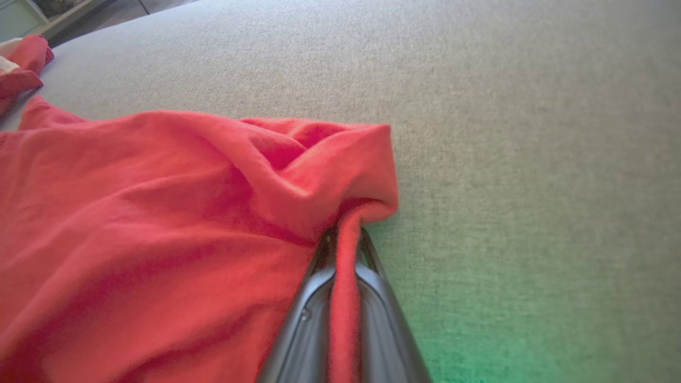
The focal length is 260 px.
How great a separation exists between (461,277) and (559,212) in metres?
0.045

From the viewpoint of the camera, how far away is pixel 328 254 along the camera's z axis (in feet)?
0.290

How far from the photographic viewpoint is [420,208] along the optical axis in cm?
10.6

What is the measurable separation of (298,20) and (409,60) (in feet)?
0.352

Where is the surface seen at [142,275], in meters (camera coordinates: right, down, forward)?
(-0.064, 0.020, 0.083)

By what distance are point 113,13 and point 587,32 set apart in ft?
9.733

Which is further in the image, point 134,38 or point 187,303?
point 134,38

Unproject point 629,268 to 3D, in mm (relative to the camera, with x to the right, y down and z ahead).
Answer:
(98, 19, 85)

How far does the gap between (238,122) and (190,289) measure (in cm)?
6.3

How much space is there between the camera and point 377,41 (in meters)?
0.162

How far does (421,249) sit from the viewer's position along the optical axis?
0.100 metres

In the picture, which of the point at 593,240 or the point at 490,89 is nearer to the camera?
the point at 593,240

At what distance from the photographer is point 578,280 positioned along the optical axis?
0.283 feet

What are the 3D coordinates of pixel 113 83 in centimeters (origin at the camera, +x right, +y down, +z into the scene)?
(-18.5, -10.6, 20.6)

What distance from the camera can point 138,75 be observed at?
20.3cm

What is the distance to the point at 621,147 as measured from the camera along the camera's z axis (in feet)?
0.331

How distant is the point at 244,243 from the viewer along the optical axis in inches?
3.58

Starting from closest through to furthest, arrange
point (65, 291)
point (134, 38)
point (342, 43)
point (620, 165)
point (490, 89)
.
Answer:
point (65, 291) → point (620, 165) → point (490, 89) → point (342, 43) → point (134, 38)

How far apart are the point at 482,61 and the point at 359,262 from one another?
12.9 cm

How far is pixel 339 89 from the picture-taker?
14.5 centimetres

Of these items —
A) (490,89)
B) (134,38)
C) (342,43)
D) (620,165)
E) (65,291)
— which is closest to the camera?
(65,291)

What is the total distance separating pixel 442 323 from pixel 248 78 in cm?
17.3
